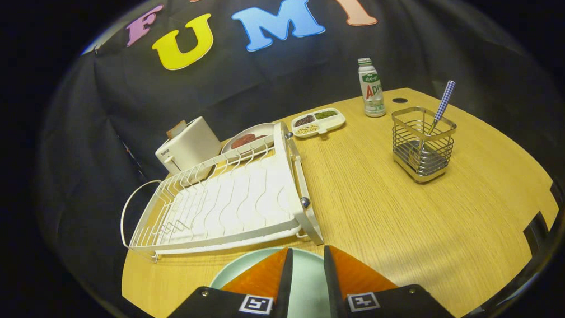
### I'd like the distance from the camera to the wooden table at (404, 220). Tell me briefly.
About 19.7 cm from the camera.

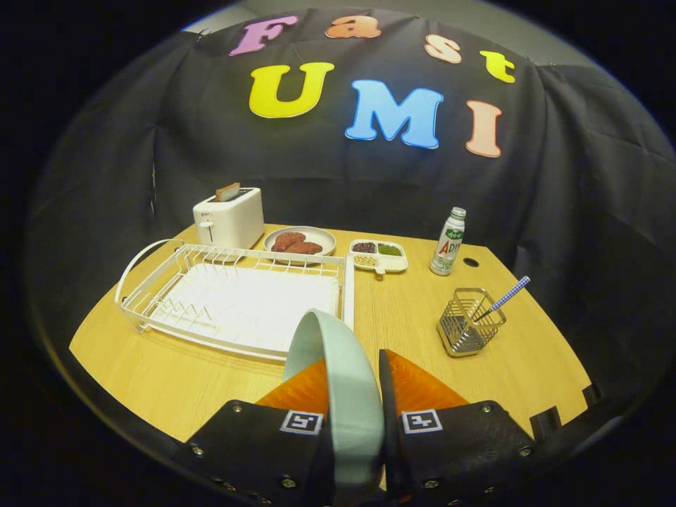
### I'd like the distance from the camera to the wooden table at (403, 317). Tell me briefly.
About 42.1 cm from the camera.

